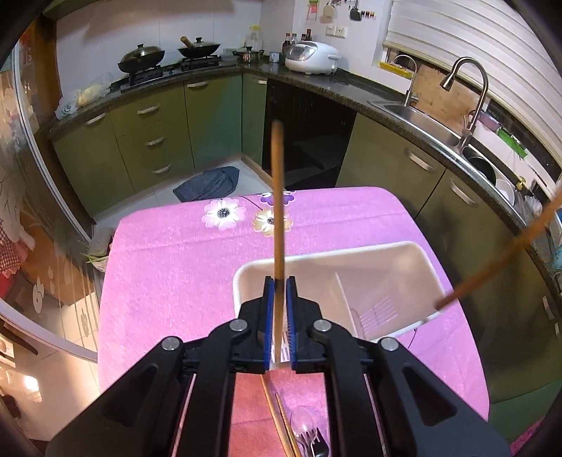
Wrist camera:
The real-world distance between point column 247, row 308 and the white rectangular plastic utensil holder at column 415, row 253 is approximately 13.4cm.
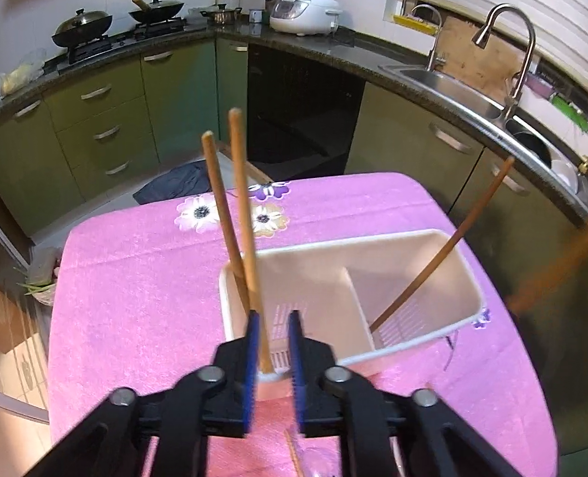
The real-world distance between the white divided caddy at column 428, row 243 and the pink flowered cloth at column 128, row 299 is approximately 29.9cm.
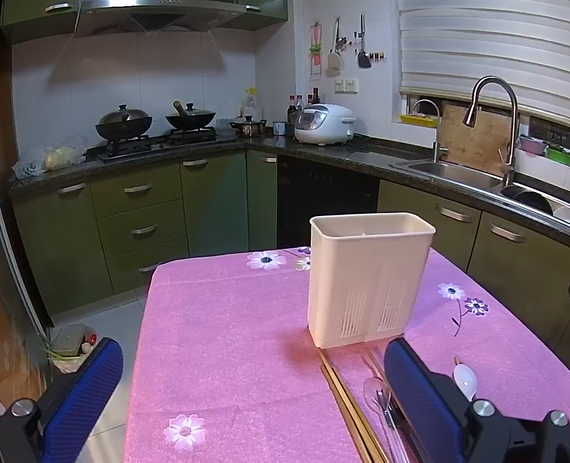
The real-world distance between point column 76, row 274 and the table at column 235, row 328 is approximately 133.8cm.
